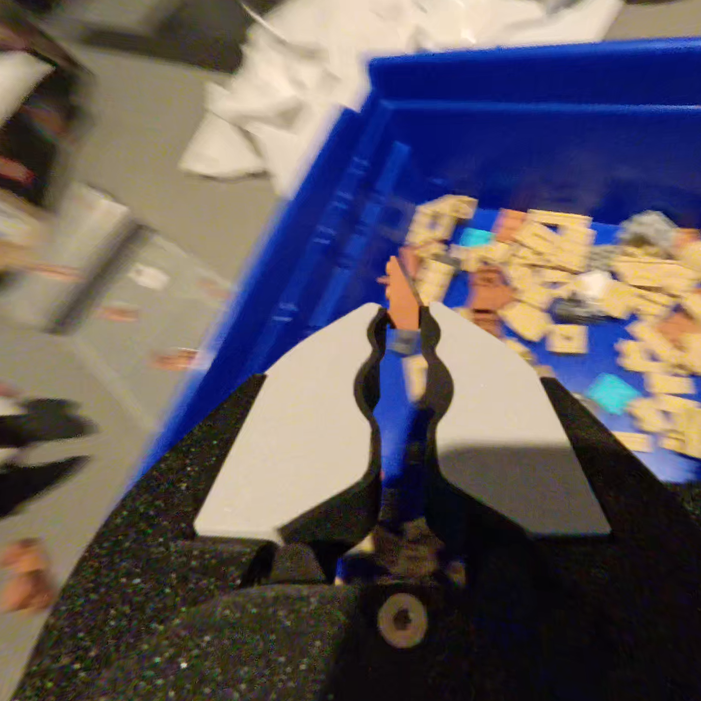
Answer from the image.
The distance from the camera to the spot at 673,488 is 0.129 meters.
The distance from the camera to the spot at 473,266 is 0.249 meters.
The distance from the camera to the spot at 99,319 is 0.397 meters.
The distance from the camera to the spot at 512,57 is 0.172 meters.
